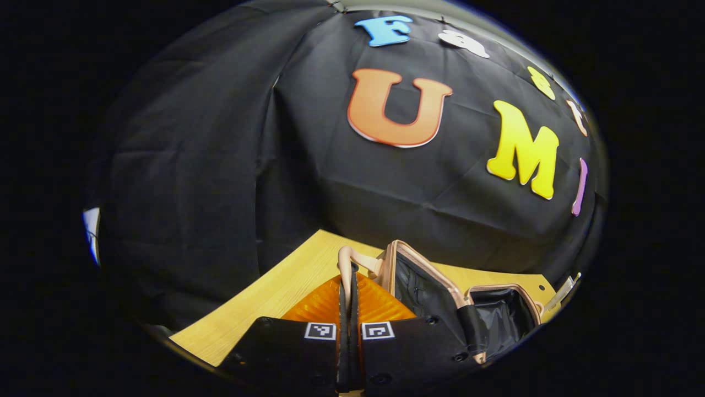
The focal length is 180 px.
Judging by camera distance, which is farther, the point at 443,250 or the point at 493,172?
the point at 443,250

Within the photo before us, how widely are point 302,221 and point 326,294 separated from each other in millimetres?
466

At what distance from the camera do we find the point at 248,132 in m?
0.386

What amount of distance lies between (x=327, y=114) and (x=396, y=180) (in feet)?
0.954

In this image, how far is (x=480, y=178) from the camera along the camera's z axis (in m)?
0.385

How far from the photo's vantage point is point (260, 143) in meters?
0.432

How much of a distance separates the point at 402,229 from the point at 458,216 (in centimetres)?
16.8

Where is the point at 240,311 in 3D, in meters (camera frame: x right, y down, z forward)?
(-0.145, 0.165, 0.148)

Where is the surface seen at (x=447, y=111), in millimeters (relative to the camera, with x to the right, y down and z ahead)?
(267, -284, 375)

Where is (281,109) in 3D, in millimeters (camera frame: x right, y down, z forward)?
(-212, -309, 426)

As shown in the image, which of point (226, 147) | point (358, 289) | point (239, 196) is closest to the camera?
point (358, 289)

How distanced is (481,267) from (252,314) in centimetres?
63.9

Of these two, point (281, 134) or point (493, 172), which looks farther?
point (281, 134)

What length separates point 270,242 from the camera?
54.5 centimetres

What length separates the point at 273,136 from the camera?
0.450 meters

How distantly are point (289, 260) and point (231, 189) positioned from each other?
284 millimetres

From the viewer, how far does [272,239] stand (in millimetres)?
543

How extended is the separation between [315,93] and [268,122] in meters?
0.171

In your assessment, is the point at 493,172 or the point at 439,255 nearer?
the point at 493,172

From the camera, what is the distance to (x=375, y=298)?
9.3 centimetres

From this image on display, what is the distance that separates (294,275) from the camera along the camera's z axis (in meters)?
0.265

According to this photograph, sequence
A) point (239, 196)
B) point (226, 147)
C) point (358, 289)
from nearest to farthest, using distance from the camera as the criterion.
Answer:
point (358, 289) → point (226, 147) → point (239, 196)

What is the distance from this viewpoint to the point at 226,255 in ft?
1.371
